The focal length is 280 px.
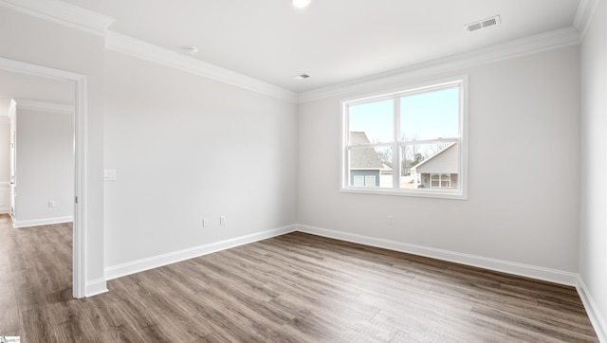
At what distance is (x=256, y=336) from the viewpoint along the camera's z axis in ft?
6.87

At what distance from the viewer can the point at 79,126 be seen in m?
2.67

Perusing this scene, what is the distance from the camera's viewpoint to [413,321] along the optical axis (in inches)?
90.7

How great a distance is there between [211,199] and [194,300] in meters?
1.75

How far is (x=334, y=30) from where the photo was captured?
304 cm

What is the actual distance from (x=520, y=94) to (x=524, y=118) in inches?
11.6

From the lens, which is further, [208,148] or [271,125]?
[271,125]

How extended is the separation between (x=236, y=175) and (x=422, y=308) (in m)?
3.17

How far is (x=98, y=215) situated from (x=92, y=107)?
1066 millimetres

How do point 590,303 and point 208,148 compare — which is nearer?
point 590,303

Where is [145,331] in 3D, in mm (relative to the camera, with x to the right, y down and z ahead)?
(-1212, 1226, 2158)

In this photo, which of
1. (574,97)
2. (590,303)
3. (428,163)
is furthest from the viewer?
(428,163)

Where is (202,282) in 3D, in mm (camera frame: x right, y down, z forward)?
(-1103, 1217, 3072)

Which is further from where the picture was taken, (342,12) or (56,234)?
(56,234)

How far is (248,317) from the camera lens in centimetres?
236

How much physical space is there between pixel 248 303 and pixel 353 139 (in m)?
3.30

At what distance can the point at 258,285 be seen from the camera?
3.01m

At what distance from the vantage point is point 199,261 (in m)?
3.75

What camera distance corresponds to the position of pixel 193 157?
3959 mm

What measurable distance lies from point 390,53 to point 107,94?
340cm

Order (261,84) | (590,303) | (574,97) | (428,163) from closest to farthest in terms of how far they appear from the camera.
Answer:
(590,303)
(574,97)
(428,163)
(261,84)

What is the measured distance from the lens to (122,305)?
2543 millimetres

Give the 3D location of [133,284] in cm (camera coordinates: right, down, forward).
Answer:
(-181, 121, 300)
